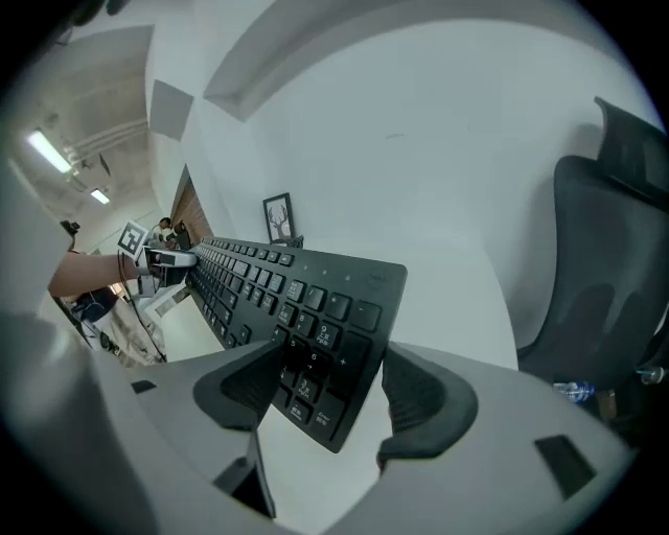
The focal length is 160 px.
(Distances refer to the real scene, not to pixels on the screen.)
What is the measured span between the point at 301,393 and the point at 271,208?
68.3 cm

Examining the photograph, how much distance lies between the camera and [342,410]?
8.2 cm

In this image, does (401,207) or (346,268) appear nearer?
(346,268)

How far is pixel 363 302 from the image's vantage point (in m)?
0.10

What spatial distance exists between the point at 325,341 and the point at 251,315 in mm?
73

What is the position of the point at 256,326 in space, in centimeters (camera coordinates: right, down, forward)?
(-6.5, 5.3, 12.2)

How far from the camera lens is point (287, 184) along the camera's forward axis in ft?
1.83

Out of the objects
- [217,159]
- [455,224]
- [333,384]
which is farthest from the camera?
[217,159]

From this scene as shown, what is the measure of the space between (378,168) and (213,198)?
0.68m

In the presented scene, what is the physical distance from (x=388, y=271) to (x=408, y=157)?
1.230 ft

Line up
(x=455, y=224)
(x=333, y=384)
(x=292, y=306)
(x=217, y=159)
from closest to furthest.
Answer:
(x=333, y=384)
(x=292, y=306)
(x=455, y=224)
(x=217, y=159)

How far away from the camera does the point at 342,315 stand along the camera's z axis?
0.10m

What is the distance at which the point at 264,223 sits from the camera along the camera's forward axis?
2.243ft

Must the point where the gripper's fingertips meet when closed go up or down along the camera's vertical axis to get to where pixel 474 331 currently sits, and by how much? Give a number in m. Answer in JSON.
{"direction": "down", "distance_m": 0.130}

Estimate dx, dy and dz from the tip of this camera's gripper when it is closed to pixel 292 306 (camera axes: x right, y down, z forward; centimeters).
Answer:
(-2.4, -2.1, 0.7)

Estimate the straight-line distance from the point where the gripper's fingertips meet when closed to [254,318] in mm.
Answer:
64

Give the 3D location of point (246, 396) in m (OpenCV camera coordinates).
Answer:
(-0.047, 0.072, 0.064)

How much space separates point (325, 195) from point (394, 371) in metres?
0.52

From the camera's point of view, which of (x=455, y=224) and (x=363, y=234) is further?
(x=363, y=234)

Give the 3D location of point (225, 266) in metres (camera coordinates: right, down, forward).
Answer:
(-0.123, 0.003, 0.161)

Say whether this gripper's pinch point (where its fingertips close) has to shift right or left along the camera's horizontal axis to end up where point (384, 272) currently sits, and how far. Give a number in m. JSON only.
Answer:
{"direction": "right", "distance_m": 0.040}

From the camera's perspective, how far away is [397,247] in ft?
1.50

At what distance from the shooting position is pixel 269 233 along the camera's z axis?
2.265ft

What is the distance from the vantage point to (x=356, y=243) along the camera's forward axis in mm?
530

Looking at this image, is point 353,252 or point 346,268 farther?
point 353,252

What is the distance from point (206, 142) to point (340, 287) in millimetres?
750

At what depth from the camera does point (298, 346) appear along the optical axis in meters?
0.10
